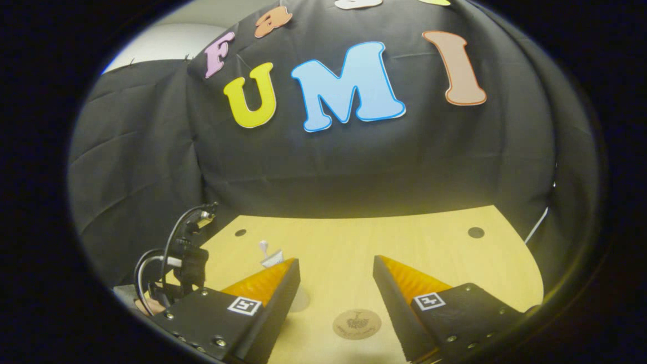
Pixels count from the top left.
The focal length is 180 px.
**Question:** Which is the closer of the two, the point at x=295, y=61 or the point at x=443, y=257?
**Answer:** point at x=443, y=257

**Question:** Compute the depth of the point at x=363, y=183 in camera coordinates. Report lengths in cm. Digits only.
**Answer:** 59.8

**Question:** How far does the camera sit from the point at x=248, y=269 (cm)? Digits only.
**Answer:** 44.7

